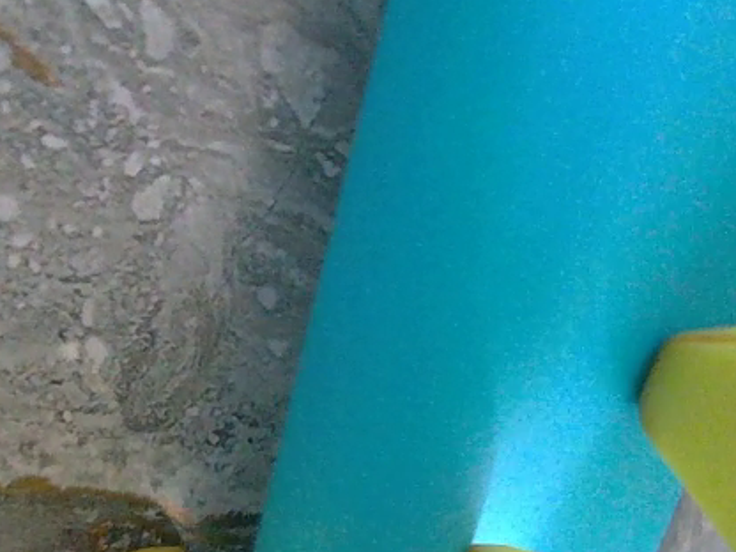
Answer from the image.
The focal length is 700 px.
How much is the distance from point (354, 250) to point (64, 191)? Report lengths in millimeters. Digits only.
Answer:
31
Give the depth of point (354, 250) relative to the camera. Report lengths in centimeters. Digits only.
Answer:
7.8
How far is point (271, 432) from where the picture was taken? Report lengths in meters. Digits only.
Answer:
0.090
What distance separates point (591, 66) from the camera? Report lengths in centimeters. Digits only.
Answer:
8.2
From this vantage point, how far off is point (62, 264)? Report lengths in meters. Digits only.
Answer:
0.072
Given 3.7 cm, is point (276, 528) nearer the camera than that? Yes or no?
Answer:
No.
